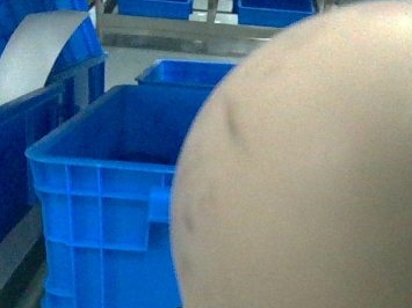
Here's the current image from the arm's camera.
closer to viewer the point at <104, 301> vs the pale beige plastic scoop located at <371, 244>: pale beige plastic scoop located at <371, 244>
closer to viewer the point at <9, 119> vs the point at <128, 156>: point at <9, 119>
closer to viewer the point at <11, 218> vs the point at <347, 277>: point at <347, 277>
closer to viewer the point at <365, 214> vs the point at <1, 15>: point at <365, 214>
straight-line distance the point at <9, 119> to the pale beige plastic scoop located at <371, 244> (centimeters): 53.3
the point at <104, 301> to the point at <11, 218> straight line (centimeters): 21.0
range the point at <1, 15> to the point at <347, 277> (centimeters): 87.3
